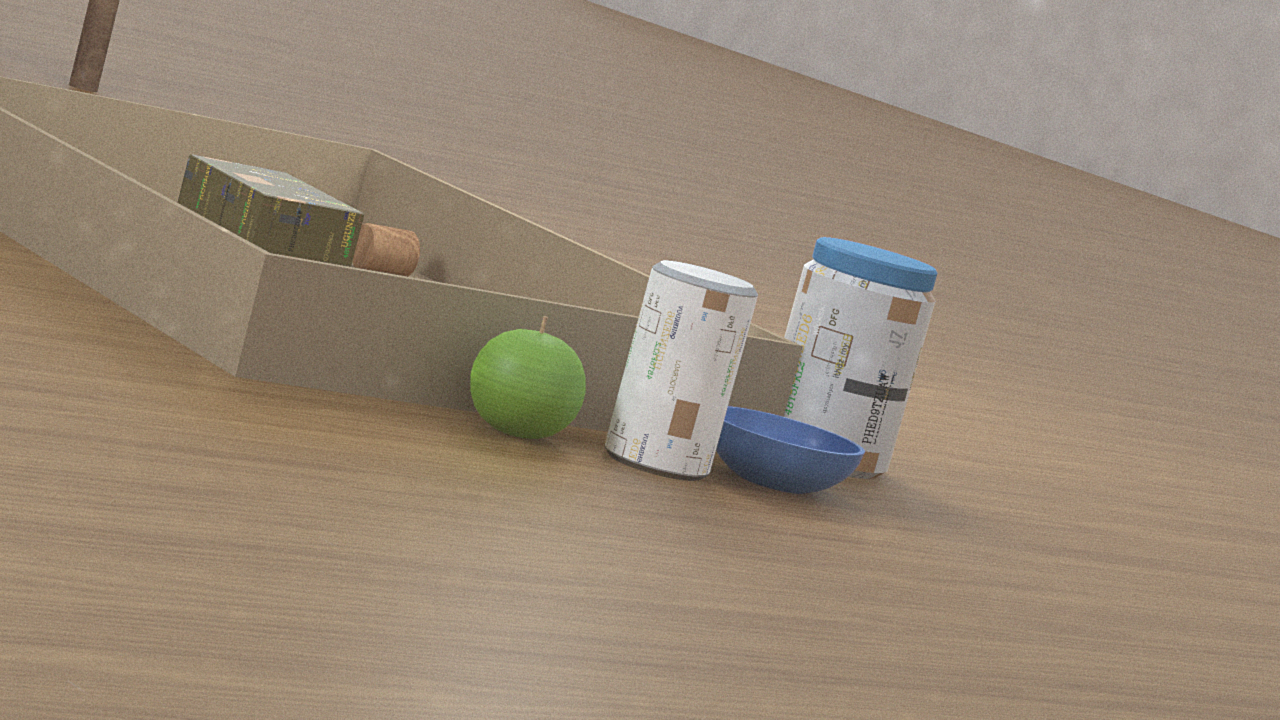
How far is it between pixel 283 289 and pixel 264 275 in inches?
0.63

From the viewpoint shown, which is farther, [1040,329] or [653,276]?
[1040,329]

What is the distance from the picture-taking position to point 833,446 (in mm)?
2183

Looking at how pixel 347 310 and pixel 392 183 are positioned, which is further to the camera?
pixel 392 183

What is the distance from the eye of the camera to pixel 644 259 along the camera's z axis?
10.276ft

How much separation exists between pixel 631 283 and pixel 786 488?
1.057 ft

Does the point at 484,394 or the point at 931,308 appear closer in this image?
the point at 484,394

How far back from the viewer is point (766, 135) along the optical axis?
502.0 centimetres

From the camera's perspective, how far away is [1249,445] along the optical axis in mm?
2965

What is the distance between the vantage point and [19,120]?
2.322 m

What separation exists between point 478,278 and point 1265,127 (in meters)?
3.521

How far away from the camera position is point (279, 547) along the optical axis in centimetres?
162.6

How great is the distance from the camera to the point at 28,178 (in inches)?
90.49

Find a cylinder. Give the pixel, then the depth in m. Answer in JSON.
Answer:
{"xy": [387, 250], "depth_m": 2.555}

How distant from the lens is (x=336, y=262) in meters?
2.365

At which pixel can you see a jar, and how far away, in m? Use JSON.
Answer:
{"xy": [858, 344], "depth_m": 2.230}

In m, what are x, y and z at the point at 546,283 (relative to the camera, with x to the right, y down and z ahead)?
(-0.067, -0.055, 2.491)

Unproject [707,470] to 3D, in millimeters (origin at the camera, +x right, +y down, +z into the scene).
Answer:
(41, 67, 2092)

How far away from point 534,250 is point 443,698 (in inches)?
43.19
